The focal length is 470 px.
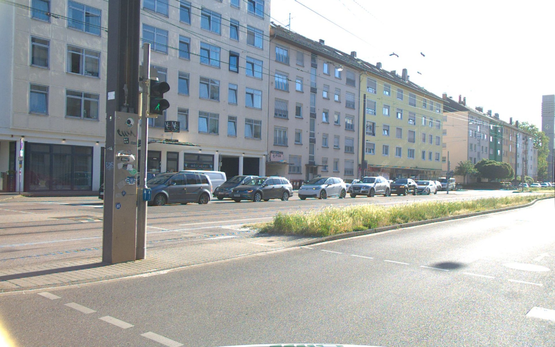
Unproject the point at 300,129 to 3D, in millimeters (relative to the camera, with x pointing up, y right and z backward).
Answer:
(4354, 2077, -51821)

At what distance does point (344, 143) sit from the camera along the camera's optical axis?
194 feet

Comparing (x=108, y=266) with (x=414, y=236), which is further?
(x=414, y=236)

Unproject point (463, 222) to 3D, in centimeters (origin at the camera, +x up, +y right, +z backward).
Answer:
(-166, 610, -1566)

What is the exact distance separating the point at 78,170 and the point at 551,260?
3024 cm

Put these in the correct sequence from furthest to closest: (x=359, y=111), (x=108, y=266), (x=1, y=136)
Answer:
1. (x=359, y=111)
2. (x=1, y=136)
3. (x=108, y=266)

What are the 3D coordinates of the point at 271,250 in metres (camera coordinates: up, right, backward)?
(-1.46, -0.20, -8.95)

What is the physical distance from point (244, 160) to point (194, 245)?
129 ft

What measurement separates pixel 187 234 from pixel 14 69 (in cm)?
2305

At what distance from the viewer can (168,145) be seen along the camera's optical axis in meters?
35.9

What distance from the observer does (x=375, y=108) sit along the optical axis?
65.6 meters

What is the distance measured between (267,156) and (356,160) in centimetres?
1817

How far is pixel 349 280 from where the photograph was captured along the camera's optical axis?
21.8 feet

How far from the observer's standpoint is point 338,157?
190ft

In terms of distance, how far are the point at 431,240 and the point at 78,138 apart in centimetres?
2697

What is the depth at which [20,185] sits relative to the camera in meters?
28.9

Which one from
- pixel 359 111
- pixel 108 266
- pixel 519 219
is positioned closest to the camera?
pixel 108 266

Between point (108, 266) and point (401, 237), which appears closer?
point (108, 266)

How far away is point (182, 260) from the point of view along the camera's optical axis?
7668mm

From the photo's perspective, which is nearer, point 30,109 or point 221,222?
point 221,222

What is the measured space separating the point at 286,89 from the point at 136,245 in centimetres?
4345

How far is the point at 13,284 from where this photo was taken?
573 cm

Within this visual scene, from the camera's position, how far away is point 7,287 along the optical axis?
222 inches
